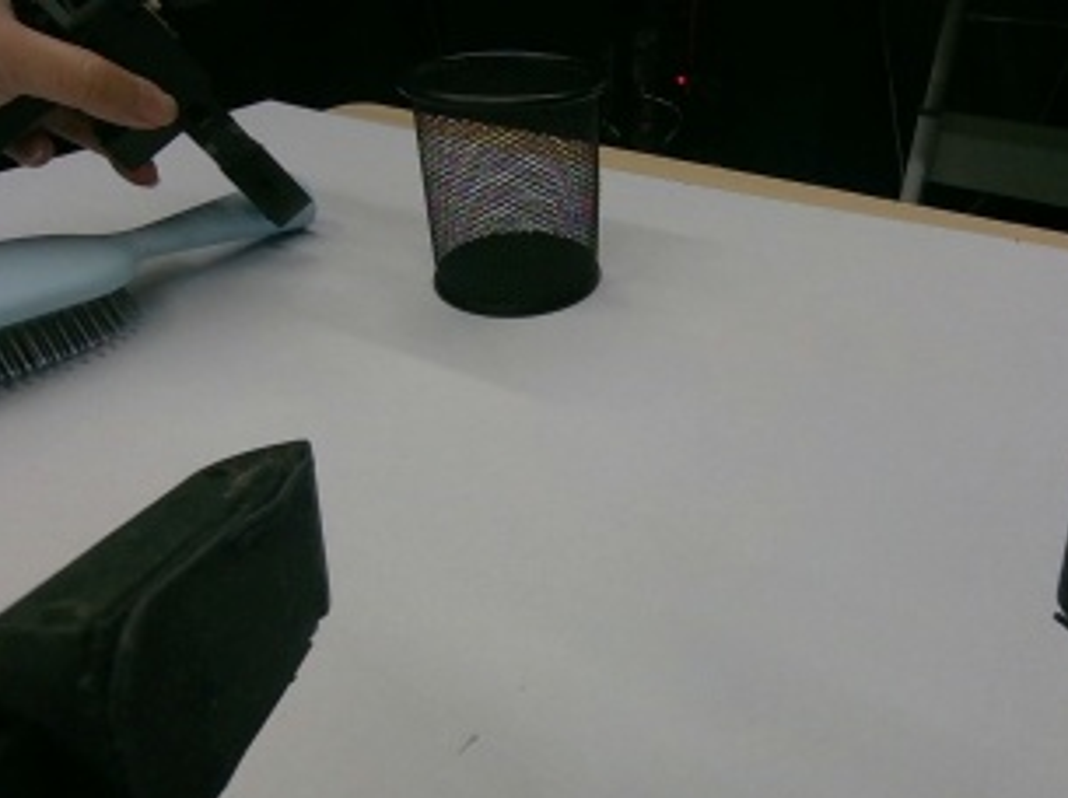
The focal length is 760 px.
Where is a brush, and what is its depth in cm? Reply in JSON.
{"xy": [1, 306], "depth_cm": 30.0}
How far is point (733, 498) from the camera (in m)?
0.257
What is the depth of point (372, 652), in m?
0.207
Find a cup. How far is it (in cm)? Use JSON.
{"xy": [502, 103], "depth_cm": 29.6}
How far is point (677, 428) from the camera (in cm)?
28.7
